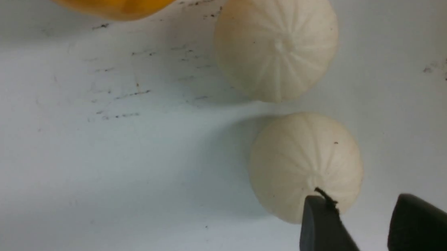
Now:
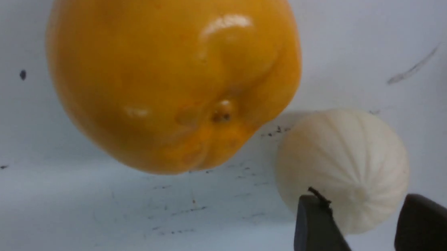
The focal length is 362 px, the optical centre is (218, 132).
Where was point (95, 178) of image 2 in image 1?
[36, 60]
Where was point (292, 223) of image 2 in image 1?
[233, 106]
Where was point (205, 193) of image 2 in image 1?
[149, 76]
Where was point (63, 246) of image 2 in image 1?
[4, 132]
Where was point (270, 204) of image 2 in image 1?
[212, 87]
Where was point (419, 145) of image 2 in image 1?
[353, 27]
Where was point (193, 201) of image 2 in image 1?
[137, 85]
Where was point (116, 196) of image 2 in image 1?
[59, 79]
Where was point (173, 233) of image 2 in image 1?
[116, 117]
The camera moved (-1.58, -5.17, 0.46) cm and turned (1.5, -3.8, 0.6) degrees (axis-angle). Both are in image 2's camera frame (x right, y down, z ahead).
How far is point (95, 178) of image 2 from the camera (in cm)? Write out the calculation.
Match in image 1: (36, 60)
Lens distortion: small
Corrected for the turn = (36, 60) rotated by (-1.5, 3.8, -0.6) degrees = (65, 74)
Parallax in y = 74 - 178 = -104 px
Pixels from centre = 74 - 132 = -58 px
Depth = (focal length · move down - pixels from centre · move ahead) / parallax = (362 · (-5.17) - (-58) · 0.46) / (-104) = (-1871.54 - (-26.68)) / (-104) = -1844.86 / (-104) = 17.7 cm
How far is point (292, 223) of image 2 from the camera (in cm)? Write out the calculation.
Match in image 1: (233, 106)
Lens distortion: small
Corrected for the turn = (233, 106) rotated by (-1.5, 3.8, -0.6) degrees = (257, 115)
Parallax in y = 115 - 223 = -108 px
Pixels from centre = 115 - 132 = -17 px
Depth = (focal length · move down - pixels from centre · move ahead) / parallax = (362 · (-5.17) - (-17) · 0.46) / (-108) = (-1871.54 - (-7.82)) / (-108) = -1863.72 / (-108) = 17.3 cm
